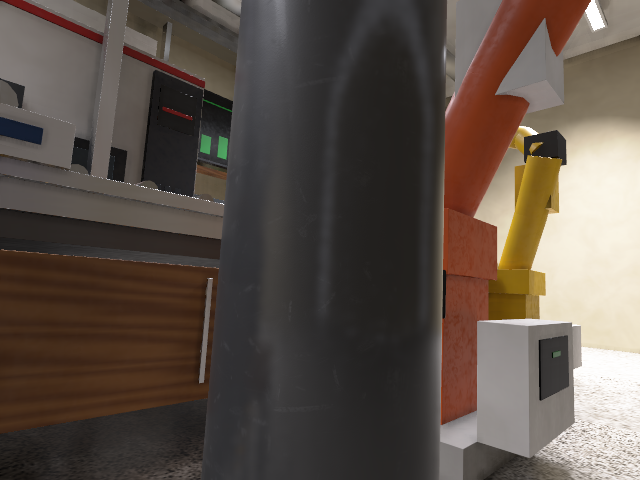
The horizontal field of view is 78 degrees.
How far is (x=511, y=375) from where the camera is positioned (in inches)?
51.64

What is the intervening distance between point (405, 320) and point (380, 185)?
2.86 inches

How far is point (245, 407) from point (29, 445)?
1769mm

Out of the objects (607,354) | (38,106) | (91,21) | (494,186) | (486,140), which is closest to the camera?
(486,140)

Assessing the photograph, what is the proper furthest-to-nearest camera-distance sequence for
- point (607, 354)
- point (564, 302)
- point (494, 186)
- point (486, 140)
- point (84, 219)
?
point (494, 186) > point (564, 302) > point (607, 354) > point (486, 140) > point (84, 219)

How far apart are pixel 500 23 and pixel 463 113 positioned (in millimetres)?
367

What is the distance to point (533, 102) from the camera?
5.410 ft

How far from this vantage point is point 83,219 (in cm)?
125.5

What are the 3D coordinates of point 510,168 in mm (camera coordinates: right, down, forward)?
(3291, -1235, 6841)

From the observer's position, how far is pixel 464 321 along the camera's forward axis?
1.695 meters

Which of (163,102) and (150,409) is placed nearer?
(150,409)

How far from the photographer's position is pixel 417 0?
0.233 m

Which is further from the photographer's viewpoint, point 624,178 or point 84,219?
point 624,178

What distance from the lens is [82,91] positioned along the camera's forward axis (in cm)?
269.3

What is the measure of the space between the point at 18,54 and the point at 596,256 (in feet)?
22.797

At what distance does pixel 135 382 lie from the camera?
49.44 inches

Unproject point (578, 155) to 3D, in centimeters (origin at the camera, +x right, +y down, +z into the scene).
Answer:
(400.6, -130.9, 613.7)

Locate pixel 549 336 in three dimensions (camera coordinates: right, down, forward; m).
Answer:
(0.839, 0.353, 1.448)

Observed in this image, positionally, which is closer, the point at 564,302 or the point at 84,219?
the point at 84,219

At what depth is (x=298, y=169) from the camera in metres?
0.210

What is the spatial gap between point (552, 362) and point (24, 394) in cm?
167.7

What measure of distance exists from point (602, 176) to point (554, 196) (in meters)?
3.493

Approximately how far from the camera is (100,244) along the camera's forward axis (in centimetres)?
131.3
